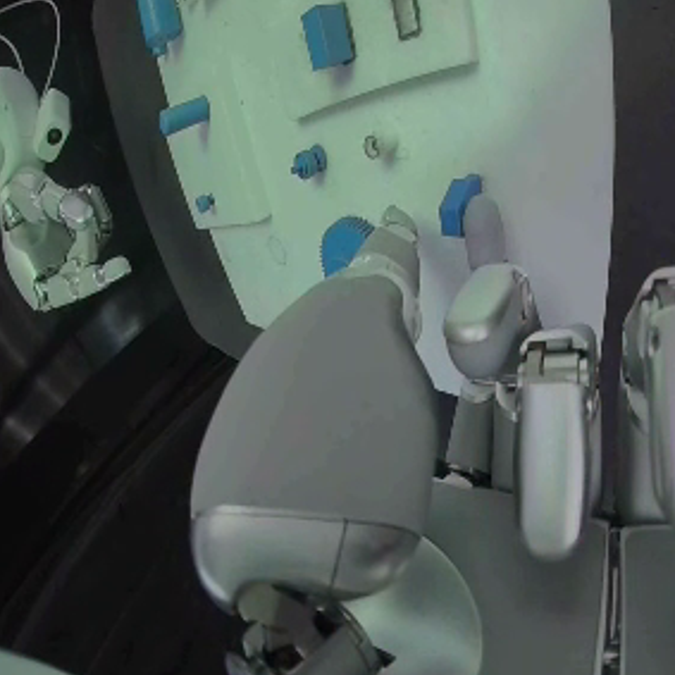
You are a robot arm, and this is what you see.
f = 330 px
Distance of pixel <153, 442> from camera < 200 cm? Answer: yes
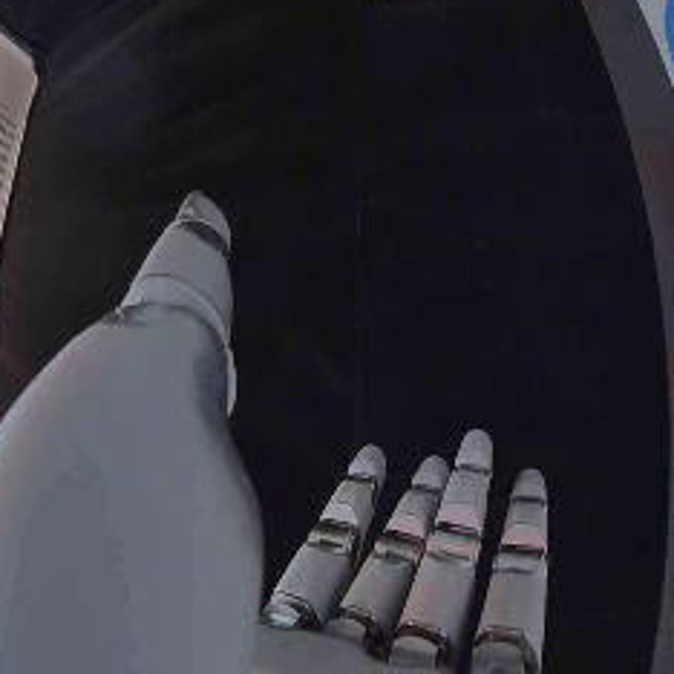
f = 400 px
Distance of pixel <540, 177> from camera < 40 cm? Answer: no
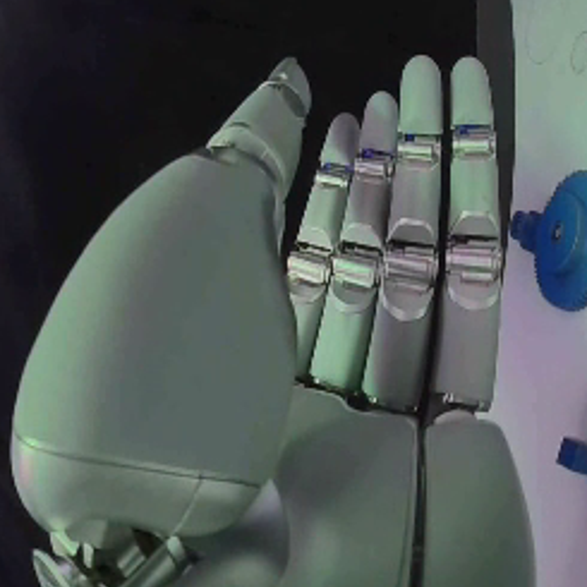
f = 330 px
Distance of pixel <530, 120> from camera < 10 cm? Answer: no
